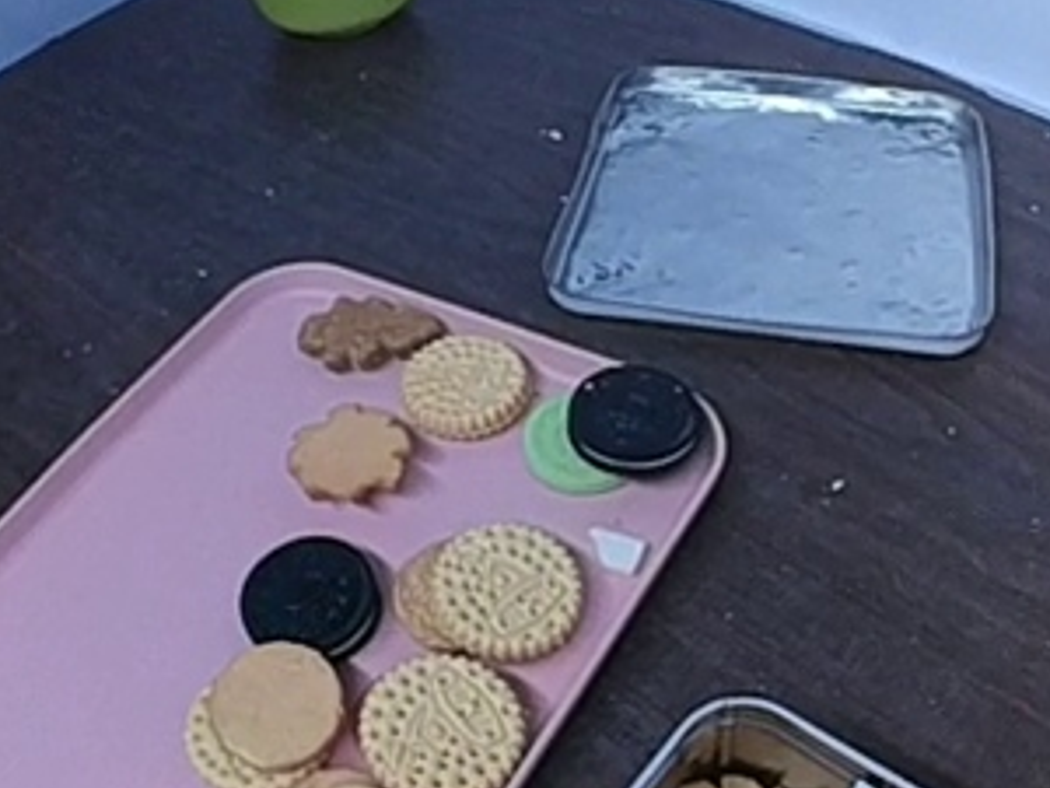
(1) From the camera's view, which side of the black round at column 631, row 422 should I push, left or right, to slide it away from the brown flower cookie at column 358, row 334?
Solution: left
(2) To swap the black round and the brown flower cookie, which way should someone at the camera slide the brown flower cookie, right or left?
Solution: right
